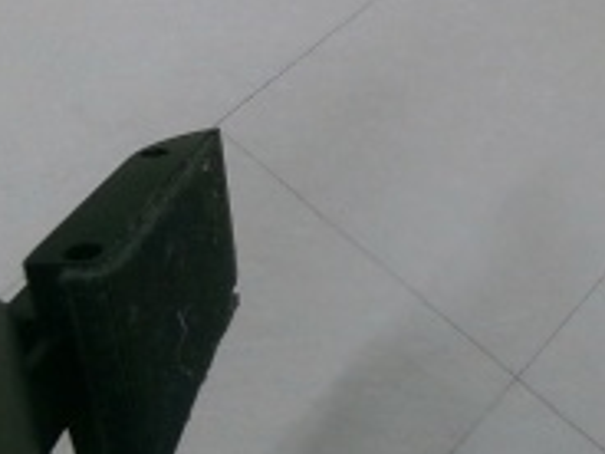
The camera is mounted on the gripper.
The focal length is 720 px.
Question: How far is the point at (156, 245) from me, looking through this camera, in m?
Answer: 0.090 m.

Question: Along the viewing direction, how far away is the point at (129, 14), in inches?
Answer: 7.9 in.

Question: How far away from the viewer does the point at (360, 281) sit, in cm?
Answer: 15.2 cm.

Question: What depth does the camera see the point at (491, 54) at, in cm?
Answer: 17.6 cm.

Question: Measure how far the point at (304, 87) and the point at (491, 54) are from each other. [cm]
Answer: 4.8 cm.

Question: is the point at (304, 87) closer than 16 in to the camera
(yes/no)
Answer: Yes.

